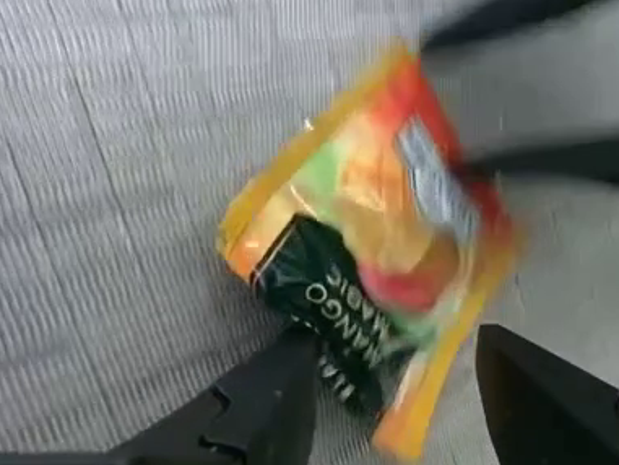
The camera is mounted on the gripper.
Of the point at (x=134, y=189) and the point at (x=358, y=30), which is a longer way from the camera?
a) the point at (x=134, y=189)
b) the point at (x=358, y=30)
b
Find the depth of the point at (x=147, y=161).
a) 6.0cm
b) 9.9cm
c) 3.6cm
b
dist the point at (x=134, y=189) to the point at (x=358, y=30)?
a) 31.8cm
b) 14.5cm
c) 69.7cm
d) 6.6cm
d
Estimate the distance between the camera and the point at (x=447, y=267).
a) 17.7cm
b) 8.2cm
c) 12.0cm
c
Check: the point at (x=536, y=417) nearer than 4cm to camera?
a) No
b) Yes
a
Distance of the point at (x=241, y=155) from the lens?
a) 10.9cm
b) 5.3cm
a
